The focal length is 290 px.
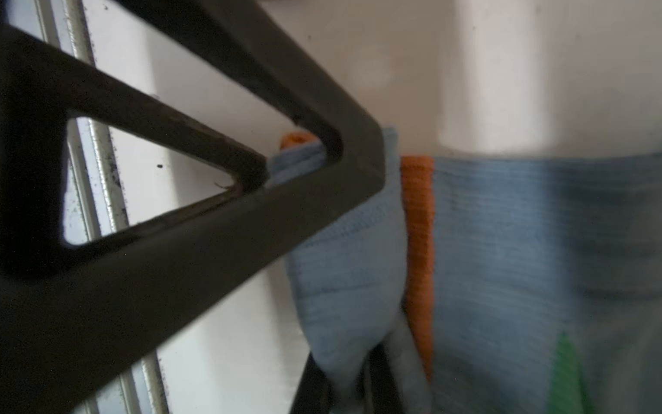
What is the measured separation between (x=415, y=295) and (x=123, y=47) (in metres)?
0.154

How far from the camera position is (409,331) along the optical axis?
0.092 meters

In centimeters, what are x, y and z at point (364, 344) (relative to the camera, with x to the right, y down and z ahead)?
(0.9, 3.4, 7.8)

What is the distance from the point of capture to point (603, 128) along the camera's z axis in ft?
0.252

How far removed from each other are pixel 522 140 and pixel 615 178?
2.4 cm

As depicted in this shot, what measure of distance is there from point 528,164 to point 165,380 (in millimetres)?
178

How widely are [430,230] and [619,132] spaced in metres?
0.057

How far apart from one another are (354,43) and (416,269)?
7.4cm

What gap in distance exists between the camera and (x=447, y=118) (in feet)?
0.295

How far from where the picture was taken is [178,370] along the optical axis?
14.6 cm

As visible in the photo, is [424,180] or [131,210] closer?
[424,180]

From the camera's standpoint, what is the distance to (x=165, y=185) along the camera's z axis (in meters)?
0.132

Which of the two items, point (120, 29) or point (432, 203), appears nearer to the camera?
point (432, 203)

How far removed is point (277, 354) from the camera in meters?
0.127

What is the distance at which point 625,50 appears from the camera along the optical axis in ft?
0.238

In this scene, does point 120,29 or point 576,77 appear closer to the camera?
point 576,77

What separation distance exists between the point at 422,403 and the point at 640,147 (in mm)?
93

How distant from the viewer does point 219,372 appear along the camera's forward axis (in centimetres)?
13.9

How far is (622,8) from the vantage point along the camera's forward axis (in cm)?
7.1

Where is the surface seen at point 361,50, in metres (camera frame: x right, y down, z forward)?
(0.011, -0.050, 0.095)

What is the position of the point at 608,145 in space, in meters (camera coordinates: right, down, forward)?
(0.078, -0.016, 0.077)
